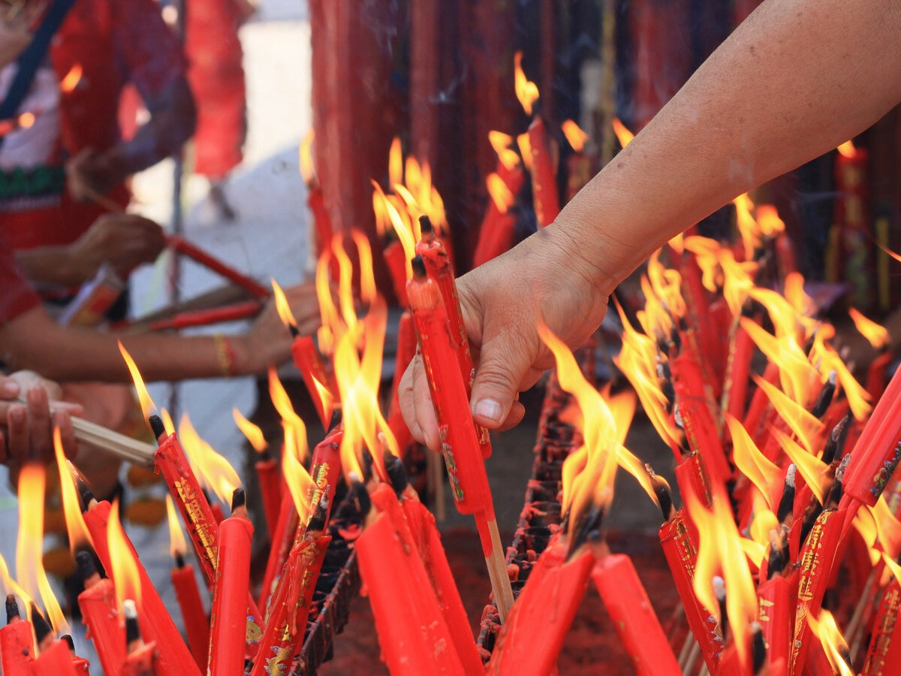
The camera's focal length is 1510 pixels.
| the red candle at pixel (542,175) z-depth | 158 cm |
